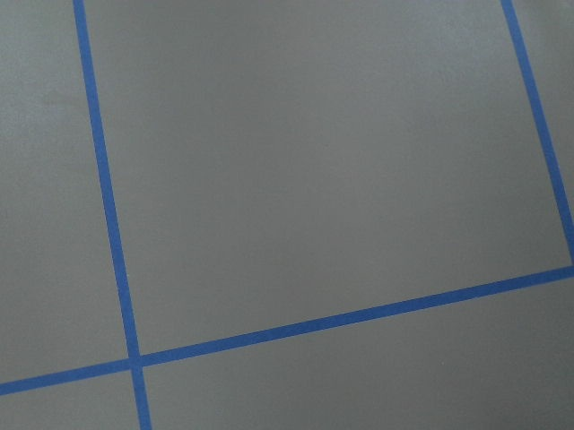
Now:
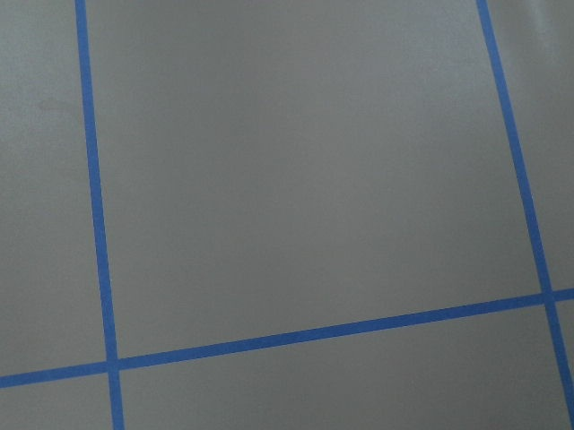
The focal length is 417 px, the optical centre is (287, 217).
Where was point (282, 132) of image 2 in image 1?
[293, 113]
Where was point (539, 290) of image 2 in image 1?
[570, 262]
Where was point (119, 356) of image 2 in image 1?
[141, 353]
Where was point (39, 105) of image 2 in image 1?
[42, 100]
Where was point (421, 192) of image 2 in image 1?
[443, 167]
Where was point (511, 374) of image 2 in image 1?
[545, 349]
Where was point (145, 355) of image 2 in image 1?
[167, 350]
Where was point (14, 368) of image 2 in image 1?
[36, 370]
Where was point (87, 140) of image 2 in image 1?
[93, 133]
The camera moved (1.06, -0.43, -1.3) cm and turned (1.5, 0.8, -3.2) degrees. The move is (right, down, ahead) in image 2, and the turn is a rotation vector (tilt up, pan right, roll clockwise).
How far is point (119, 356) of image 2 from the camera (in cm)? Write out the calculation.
Same point in image 1: (141, 353)
Lens distortion: small
Without the rotation = (141, 353) rotated by (-1.5, -0.8, 3.2) degrees = (125, 357)
Shift in x = 125 - 119 = 6 px, too small to triangulate
Depth by eye ≈ 37.3 cm
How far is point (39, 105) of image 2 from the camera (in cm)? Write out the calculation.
Same point in image 1: (42, 100)
Lens distortion: small
Without the rotation = (42, 100) rotated by (-1.5, -0.8, 3.2) degrees = (43, 97)
Shift in y = 97 - 105 = -8 px, too small to triangulate
Depth by eye ≈ 39.9 cm
